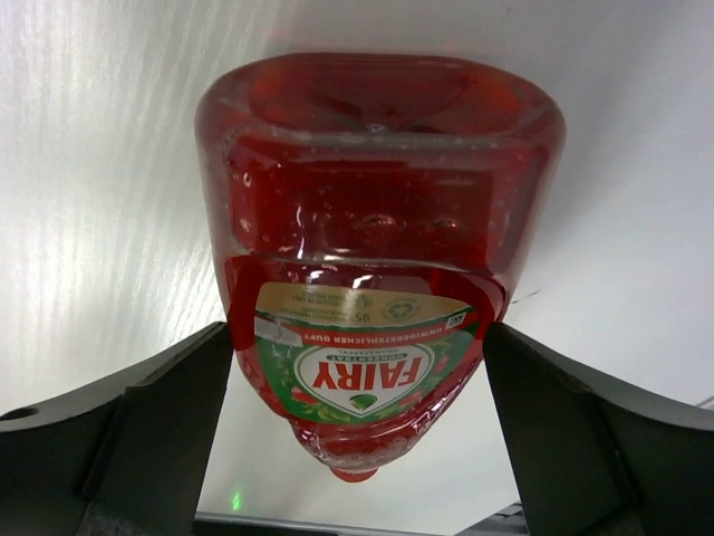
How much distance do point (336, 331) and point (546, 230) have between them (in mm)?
91

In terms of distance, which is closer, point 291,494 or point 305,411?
point 305,411

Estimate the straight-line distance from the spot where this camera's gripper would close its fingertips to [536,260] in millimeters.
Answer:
76

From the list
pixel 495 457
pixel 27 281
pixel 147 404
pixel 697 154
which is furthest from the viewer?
pixel 495 457

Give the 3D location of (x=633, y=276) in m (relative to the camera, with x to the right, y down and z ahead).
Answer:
(0.112, 0.001, 0.179)

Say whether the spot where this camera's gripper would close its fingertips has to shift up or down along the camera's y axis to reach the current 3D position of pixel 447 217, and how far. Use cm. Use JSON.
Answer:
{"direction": "up", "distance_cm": 3.2}

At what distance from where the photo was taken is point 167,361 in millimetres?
105

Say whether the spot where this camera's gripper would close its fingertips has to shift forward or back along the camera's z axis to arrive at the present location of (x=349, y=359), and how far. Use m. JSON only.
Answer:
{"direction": "back", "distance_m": 0.028}

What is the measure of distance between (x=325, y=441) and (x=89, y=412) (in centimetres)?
9.3

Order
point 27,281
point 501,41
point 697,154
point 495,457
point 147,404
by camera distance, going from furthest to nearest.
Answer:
point 495,457 > point 27,281 > point 697,154 > point 501,41 > point 147,404

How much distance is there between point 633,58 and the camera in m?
0.116

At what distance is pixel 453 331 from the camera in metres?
0.120

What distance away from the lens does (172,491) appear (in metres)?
0.102

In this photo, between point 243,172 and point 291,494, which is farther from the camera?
point 291,494

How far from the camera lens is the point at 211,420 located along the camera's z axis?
0.418ft

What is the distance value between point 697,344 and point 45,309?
30.0 centimetres

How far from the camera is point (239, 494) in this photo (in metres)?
0.319

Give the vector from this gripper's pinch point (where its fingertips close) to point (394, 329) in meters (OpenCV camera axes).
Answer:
(0.010, -0.004, -0.035)

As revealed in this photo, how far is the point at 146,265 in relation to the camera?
6.20 inches

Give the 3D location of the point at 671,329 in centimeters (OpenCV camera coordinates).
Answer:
(14.9, 2.8, 20.8)

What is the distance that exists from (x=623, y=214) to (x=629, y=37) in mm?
63

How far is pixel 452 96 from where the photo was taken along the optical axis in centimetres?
10.4

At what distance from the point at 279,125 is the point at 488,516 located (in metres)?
0.419

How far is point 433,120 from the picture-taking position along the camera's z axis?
9.6 centimetres

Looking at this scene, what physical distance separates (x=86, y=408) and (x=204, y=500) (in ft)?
0.977

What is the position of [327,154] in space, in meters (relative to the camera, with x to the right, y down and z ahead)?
(-0.007, -0.024, 0.088)

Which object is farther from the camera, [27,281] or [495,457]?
[495,457]
